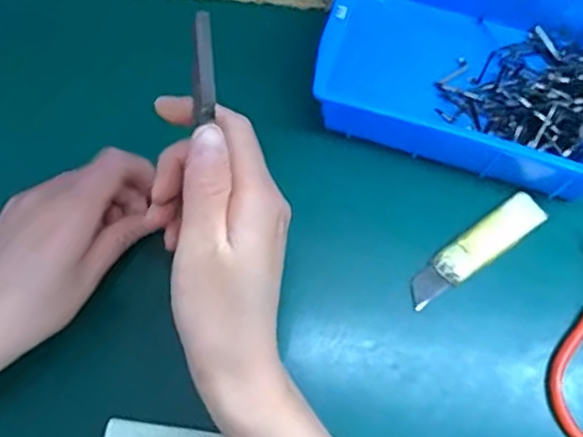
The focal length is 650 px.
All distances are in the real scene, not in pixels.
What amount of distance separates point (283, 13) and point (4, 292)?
10.86 inches

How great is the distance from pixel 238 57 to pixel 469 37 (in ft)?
0.56

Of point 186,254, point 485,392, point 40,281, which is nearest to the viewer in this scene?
point 186,254

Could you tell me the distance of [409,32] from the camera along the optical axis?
45.7 cm

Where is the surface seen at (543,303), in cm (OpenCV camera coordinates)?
(16.2, 5.3, 41.4)

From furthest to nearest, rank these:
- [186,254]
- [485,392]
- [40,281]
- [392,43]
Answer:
[392,43], [485,392], [40,281], [186,254]

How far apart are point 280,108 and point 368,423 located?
215 mm

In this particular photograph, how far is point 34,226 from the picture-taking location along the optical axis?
36.0 centimetres

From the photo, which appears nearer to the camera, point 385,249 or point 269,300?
point 269,300

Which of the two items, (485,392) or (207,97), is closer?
(207,97)

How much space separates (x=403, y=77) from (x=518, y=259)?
0.15m

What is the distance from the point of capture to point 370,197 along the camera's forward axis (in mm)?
438

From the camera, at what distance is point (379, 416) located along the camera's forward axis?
0.40 meters

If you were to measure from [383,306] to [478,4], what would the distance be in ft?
0.75

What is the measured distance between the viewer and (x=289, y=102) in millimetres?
458

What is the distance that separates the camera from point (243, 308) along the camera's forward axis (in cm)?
29.0

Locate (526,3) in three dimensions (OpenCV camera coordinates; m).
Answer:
(0.169, -0.155, 0.447)

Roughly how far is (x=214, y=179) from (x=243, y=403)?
0.10 metres

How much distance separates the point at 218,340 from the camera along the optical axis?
0.29m

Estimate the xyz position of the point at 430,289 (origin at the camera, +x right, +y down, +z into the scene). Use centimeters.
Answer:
(9.0, 4.4, 41.7)

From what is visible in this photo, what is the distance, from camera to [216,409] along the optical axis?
0.31 meters

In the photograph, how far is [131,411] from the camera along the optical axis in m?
0.42

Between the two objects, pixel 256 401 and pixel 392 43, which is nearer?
pixel 256 401
